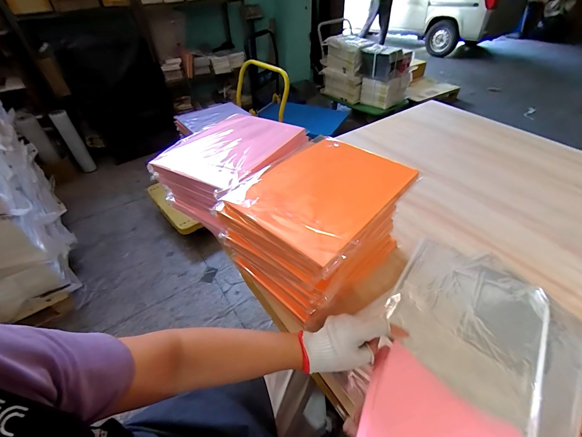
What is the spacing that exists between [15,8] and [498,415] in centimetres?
233.8

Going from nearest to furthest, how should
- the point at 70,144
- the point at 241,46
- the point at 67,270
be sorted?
the point at 67,270
the point at 70,144
the point at 241,46

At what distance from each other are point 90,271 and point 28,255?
15.50 inches

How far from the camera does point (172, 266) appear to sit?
1569mm

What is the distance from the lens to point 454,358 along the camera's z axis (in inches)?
19.23

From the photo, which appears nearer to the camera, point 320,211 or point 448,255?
point 320,211

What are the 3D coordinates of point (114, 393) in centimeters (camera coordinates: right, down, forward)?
(-16.2, 16.0, 25.8)

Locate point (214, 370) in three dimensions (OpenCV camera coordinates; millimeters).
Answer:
(-99, 197, 365)

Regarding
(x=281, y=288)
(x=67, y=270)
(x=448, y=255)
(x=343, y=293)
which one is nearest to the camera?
(x=281, y=288)

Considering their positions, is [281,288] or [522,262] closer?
[281,288]

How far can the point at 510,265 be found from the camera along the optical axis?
2.060 feet

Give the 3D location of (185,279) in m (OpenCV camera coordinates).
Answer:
(-0.568, 0.330, 1.518)

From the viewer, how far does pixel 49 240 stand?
1326 mm

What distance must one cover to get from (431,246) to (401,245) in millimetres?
67

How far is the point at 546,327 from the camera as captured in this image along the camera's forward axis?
1.705 ft

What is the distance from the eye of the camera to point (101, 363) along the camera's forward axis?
0.838 feet

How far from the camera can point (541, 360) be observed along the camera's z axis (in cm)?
48.0

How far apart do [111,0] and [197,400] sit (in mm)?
2134

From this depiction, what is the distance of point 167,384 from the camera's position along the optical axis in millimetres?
331

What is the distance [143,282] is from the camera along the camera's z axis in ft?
4.896

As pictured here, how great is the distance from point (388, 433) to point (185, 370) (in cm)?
27.1

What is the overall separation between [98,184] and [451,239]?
1.922 metres

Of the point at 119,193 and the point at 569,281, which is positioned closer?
the point at 569,281
